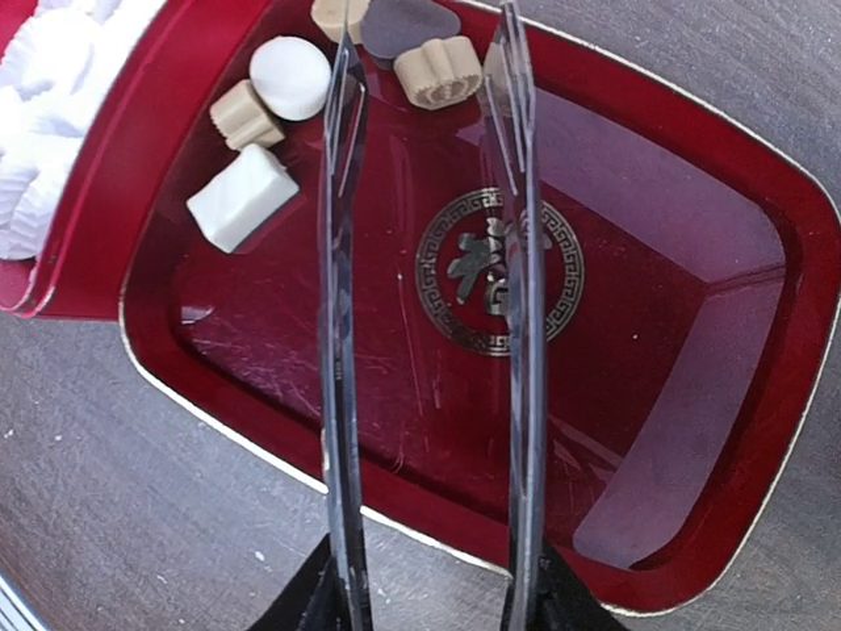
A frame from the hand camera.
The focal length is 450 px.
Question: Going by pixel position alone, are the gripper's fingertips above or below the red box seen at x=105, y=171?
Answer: Below

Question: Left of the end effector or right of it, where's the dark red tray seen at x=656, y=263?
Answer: right

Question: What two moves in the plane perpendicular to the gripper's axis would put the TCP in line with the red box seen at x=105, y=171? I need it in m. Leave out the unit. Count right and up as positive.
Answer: [-0.102, 0.083]

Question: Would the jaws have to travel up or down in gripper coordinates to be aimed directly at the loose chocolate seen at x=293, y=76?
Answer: up

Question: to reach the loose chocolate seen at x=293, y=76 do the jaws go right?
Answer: Nope

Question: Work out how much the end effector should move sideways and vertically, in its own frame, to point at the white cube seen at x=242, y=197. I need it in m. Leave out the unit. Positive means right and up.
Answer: [-0.065, 0.066]

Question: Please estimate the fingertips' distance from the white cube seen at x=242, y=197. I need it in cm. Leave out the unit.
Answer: 12.3

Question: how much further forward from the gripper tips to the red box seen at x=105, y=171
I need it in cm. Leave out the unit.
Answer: 5.5

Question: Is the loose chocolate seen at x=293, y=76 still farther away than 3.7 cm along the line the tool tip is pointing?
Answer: Yep

